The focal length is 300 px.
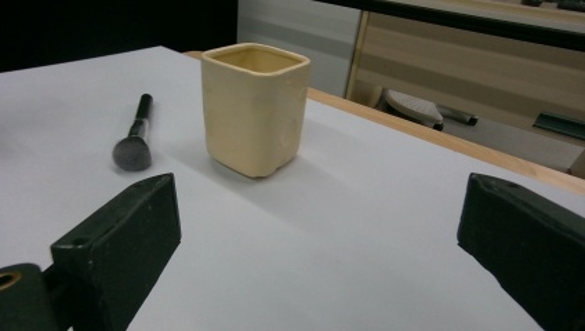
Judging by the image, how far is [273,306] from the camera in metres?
0.196

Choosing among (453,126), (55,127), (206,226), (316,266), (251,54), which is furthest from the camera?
(453,126)

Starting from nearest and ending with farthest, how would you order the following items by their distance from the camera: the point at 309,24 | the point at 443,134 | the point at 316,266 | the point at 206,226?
the point at 316,266 → the point at 206,226 → the point at 443,134 → the point at 309,24

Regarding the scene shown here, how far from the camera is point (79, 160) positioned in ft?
0.982

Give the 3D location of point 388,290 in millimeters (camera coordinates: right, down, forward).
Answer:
(69, 90, 214)

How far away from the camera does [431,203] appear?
30.0 centimetres

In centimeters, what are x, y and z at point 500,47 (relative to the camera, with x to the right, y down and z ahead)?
(79.3, -44.8, 113.3)

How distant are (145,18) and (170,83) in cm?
77.5

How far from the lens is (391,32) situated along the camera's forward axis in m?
1.332

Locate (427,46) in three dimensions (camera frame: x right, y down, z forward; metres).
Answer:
(0.578, -0.509, 1.276)

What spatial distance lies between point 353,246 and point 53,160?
30.0 centimetres

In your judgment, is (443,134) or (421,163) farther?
(443,134)

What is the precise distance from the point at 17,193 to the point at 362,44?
1.442 m

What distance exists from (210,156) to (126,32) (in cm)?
95.7

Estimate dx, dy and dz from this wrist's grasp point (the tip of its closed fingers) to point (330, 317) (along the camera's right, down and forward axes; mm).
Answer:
(16, 92, 81)

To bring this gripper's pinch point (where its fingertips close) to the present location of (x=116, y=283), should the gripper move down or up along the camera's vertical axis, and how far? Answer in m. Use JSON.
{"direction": "down", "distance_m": 0.019}

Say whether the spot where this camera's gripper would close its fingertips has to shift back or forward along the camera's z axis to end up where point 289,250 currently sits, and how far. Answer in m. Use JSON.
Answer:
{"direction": "forward", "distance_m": 0.122}

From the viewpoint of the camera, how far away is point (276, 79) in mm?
242

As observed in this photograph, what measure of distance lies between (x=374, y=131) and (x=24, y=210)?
38.3 cm

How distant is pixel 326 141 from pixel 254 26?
4.938 ft

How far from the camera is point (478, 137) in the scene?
1839mm

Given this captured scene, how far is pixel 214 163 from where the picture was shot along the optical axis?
1.045 ft

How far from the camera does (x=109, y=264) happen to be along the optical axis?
62 millimetres

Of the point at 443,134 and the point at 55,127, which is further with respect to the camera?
the point at 443,134

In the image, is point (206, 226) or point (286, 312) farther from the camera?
point (206, 226)

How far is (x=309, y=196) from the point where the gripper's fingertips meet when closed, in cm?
18.0

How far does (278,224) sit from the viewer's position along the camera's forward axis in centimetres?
25.6
